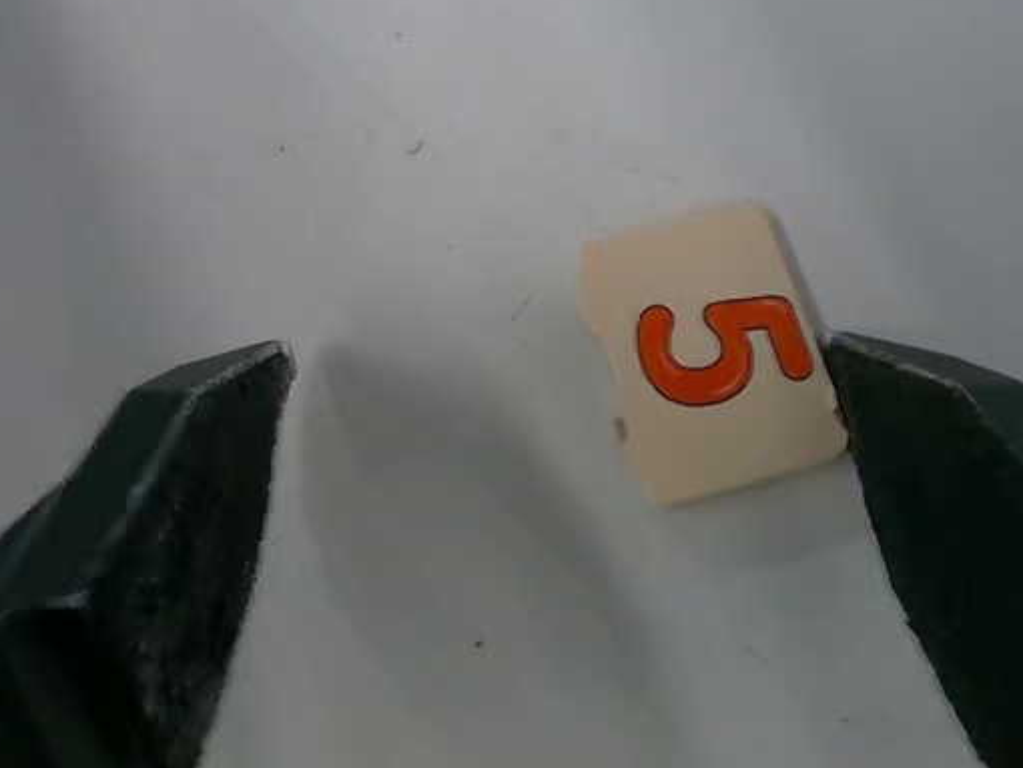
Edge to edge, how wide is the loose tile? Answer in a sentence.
Edge to edge, the loose tile spans 2.8 centimeters.
